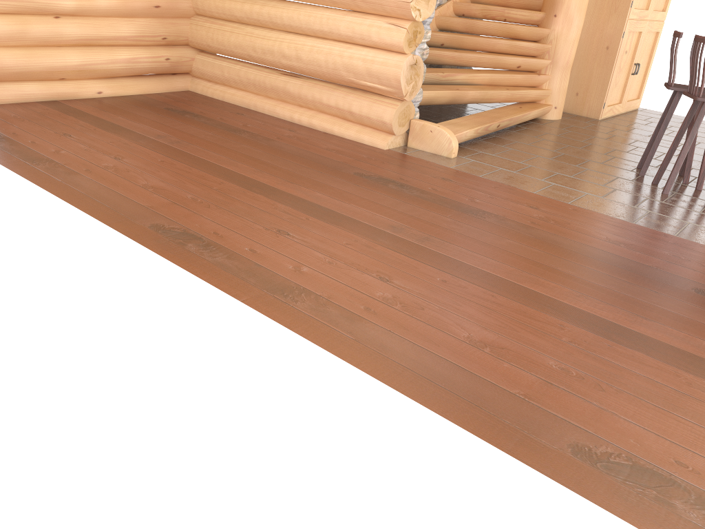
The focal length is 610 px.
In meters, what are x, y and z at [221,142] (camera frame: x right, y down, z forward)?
(-1.19, -1.10, 5.52)

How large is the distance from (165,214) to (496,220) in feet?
7.49

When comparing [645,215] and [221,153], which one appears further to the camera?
[221,153]

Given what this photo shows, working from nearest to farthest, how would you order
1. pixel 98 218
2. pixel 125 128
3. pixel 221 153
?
pixel 98 218, pixel 221 153, pixel 125 128

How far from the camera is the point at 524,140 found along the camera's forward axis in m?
6.87

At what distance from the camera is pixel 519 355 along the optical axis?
279cm

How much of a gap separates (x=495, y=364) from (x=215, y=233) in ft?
6.15

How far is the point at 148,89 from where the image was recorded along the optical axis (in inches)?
280

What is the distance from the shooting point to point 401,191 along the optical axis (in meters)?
4.79

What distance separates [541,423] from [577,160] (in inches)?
180

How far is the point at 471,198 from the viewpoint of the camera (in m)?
4.79

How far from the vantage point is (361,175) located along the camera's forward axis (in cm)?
506

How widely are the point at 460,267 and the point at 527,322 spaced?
0.63 meters

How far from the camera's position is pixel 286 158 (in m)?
5.30

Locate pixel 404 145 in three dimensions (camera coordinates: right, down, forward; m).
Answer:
(0.52, -1.19, 6.11)

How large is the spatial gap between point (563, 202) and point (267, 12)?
3.69m

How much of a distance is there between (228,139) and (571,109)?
543cm

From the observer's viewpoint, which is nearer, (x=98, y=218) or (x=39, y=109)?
(x=98, y=218)

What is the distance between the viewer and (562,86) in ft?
26.5

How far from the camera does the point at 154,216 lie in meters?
3.83

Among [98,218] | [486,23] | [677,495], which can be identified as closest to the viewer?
[677,495]

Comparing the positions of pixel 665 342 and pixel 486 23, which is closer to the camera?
pixel 665 342

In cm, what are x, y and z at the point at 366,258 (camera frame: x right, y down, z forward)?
(8, -3, 358)
